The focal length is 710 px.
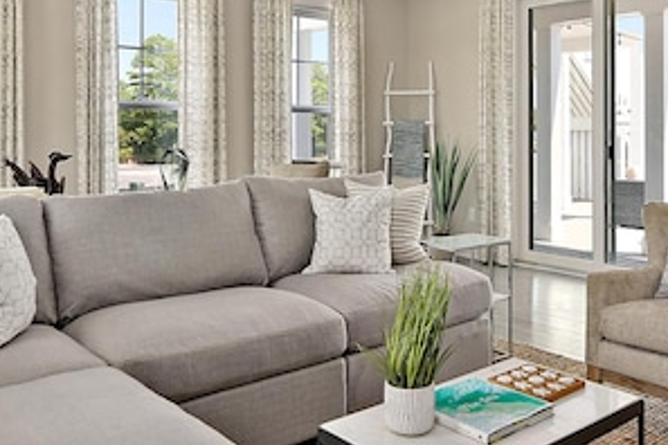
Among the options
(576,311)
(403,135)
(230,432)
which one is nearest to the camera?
(230,432)

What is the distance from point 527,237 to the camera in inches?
259

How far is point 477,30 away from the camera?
6.63m

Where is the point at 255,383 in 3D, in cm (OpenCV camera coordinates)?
(-28, 58, 263)

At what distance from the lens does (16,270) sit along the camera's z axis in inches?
98.4

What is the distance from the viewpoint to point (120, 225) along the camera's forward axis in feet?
9.66

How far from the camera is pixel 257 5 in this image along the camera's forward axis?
612 centimetres

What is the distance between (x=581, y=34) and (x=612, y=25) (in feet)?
1.27

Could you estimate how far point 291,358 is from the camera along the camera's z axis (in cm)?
269

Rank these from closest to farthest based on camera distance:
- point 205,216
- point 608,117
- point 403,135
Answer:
point 205,216 < point 608,117 < point 403,135

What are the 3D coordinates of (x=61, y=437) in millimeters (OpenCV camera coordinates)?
(-627, 493, 1701)

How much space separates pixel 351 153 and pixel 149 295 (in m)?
4.21

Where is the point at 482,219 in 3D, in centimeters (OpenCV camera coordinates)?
(141, -4, 672)

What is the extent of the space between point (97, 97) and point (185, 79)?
0.75m

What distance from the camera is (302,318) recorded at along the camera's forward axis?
278cm

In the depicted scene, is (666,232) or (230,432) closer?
(230,432)

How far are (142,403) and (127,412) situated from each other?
3.2 inches

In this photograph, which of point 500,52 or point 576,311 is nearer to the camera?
point 576,311

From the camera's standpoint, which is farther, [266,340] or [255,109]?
[255,109]

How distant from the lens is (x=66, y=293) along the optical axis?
9.04 ft

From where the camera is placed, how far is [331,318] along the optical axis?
9.34 ft

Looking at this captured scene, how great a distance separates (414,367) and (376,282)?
4.69ft

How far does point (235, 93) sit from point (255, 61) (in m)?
0.33
